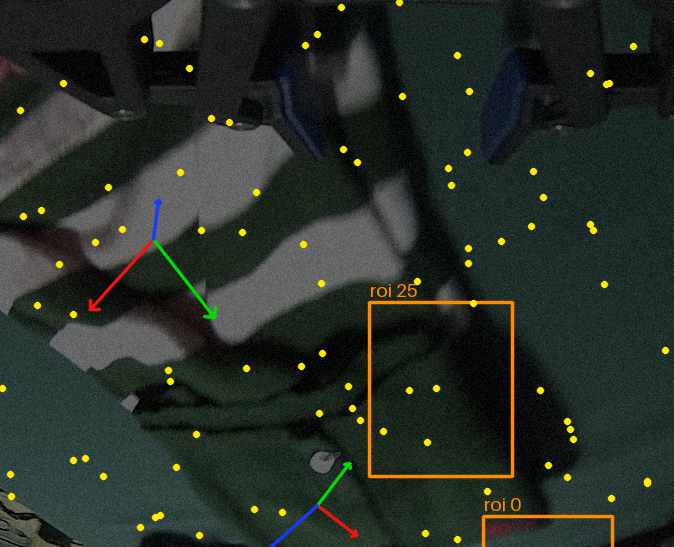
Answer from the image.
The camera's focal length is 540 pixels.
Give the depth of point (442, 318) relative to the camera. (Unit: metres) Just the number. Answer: 0.228
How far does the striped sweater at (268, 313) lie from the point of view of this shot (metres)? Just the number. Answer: 0.232
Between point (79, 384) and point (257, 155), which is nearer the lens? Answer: point (257, 155)
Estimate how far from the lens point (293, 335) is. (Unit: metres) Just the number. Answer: 0.242
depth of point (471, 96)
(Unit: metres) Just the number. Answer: 0.183
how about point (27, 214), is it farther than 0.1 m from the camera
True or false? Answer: true
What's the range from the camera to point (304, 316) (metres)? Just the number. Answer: 0.234
